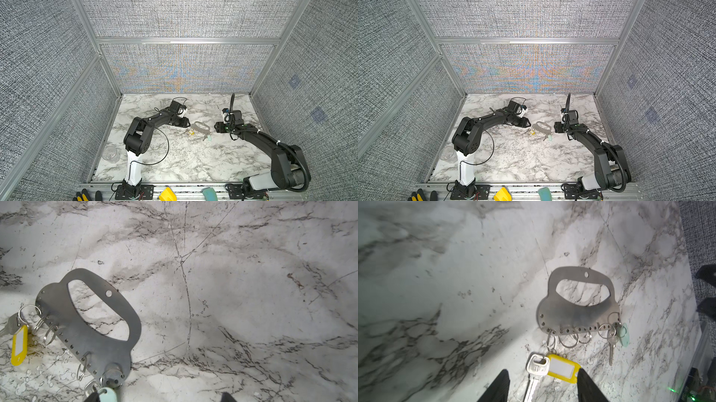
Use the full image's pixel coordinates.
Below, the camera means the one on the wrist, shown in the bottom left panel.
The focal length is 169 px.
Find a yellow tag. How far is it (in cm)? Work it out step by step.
Pixel: (19, 344)
Opposite edges: (17, 365), (21, 326)
Span in the image = √((21 − 17)² + (365 − 326)²) = 39 px
Physical span ≈ 4.4 cm
Distance from the camera = focal length × physical span / span in the image = 169 × 4.4 / 39 = 19.1 cm
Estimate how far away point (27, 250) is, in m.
0.233
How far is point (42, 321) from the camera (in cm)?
21.0
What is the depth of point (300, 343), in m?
0.159
